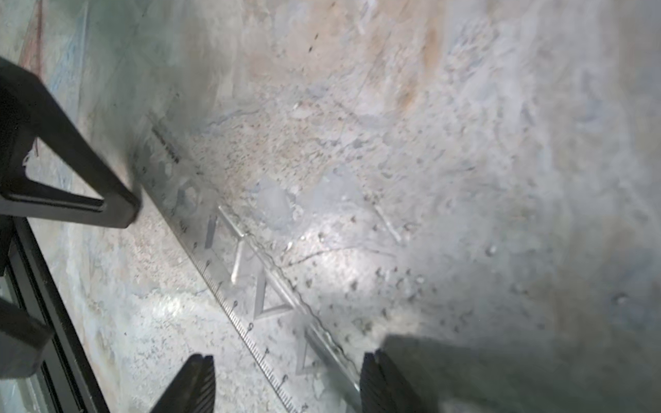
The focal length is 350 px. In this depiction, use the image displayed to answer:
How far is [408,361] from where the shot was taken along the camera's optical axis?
0.10 meters

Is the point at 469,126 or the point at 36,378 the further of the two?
the point at 36,378

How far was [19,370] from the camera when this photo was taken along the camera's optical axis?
9.9 cm

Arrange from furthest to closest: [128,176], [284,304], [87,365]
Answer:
1. [87,365]
2. [128,176]
3. [284,304]

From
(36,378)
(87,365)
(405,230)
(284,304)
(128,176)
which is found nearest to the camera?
(405,230)

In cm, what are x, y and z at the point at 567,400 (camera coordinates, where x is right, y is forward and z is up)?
(4.7, 8.3, -3.7)

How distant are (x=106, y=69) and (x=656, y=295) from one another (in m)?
0.21

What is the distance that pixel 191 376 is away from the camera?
83mm

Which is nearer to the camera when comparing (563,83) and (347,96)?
(563,83)

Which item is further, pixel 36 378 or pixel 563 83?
pixel 36 378

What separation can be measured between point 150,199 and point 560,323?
0.487ft

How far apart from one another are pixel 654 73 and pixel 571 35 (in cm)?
1.5

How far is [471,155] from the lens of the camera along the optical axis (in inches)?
3.41

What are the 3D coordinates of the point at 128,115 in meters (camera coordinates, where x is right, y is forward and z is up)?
(-0.099, 0.155, 0.042)

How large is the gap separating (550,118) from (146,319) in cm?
16.7

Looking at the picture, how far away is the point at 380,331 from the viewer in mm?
101

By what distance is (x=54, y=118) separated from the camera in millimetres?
143

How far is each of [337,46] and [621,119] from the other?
6.6 centimetres

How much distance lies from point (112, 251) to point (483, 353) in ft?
0.55

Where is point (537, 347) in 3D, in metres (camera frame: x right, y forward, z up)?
(0.043, 0.084, -0.027)

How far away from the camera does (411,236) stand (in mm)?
95

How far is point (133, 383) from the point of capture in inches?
6.49

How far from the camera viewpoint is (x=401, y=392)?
8.5 cm
